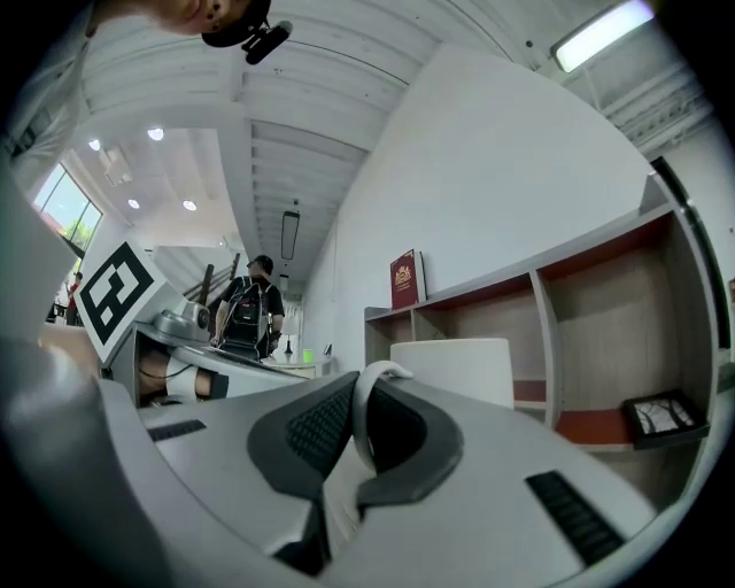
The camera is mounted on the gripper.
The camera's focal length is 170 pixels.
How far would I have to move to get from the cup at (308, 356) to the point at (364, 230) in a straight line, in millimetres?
939 mm.

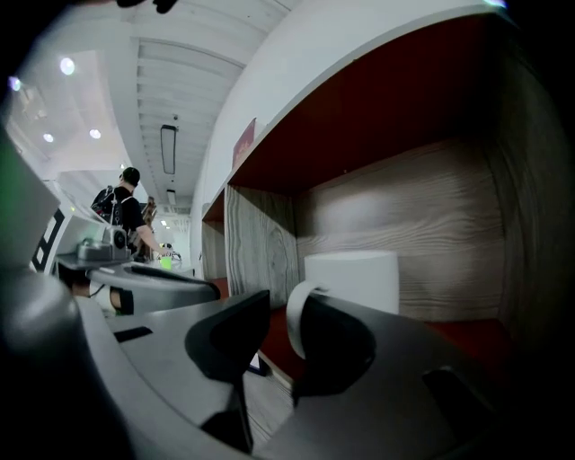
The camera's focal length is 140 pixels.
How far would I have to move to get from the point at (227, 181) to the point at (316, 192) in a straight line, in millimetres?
143 mm.

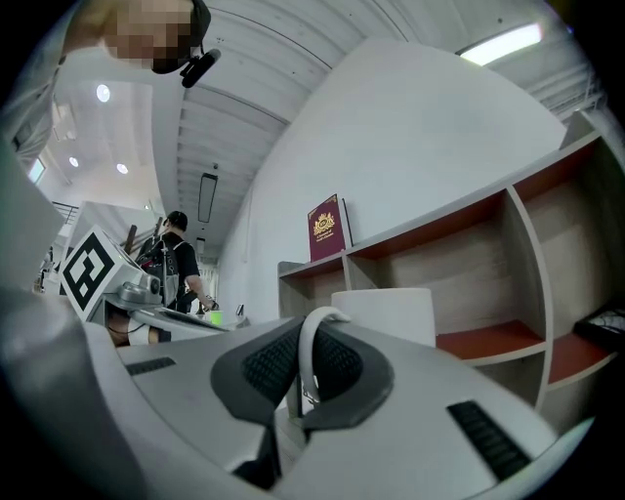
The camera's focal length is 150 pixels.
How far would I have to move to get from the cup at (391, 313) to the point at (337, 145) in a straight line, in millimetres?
708 mm.

